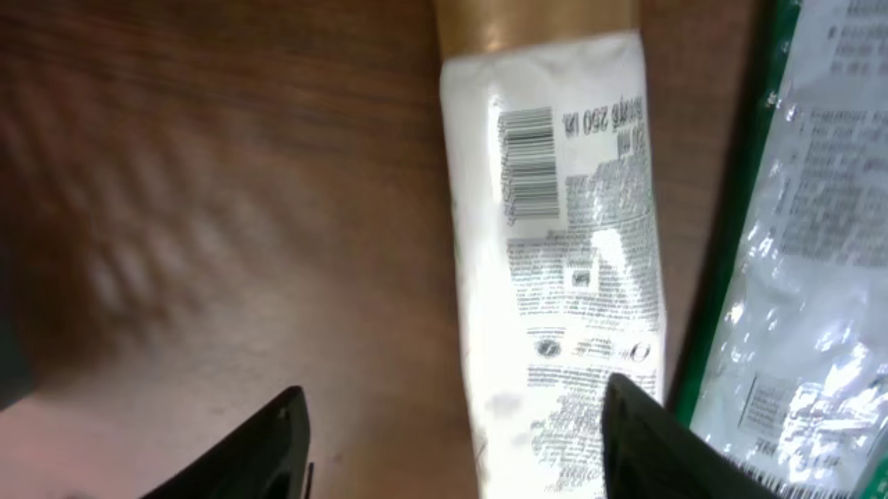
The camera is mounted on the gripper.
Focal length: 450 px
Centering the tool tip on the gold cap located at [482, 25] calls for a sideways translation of 1 centimetre right.
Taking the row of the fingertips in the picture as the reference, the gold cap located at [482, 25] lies above it.
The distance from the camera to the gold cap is 10 centimetres.
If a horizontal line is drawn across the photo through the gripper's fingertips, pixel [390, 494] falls below it.
